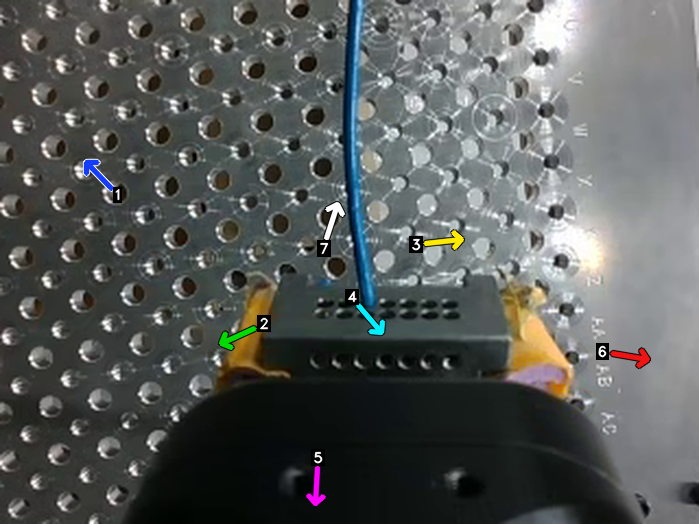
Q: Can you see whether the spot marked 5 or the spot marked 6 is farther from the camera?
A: spot marked 6
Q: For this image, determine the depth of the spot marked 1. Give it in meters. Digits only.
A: 0.275
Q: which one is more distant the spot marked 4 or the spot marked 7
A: spot marked 7
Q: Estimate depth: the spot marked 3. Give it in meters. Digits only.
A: 0.273
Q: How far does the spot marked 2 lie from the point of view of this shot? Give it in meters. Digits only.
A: 0.280
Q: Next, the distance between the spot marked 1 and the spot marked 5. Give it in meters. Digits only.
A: 0.239
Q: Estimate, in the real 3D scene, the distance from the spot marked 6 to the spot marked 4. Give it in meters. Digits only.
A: 0.207
